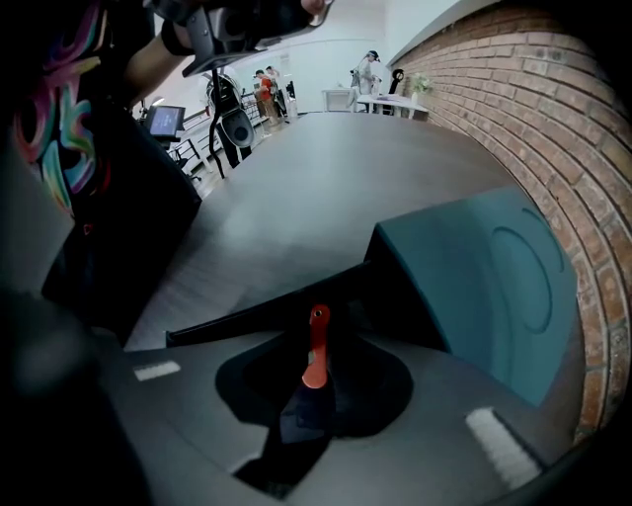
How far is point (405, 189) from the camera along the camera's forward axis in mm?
199

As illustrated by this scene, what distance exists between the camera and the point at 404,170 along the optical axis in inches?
8.94

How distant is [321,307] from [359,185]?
7.36 inches

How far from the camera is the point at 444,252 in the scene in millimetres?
63

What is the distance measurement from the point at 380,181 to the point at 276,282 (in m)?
0.211

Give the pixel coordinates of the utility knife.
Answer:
(317, 368)

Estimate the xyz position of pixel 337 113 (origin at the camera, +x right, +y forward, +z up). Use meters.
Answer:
(0.089, 0.536, 0.627)

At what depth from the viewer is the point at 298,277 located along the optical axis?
14.3 cm

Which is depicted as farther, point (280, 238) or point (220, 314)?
point (280, 238)

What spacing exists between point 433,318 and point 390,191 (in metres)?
0.198

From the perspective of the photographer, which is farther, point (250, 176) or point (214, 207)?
point (250, 176)

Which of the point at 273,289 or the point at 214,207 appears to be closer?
the point at 273,289

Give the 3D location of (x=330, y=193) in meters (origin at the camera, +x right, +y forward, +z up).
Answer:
(0.018, 0.207, 0.082)

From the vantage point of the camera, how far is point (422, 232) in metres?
0.070

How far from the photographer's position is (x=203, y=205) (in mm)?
234

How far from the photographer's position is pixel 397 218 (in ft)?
0.249

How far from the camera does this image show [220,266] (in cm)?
15.8
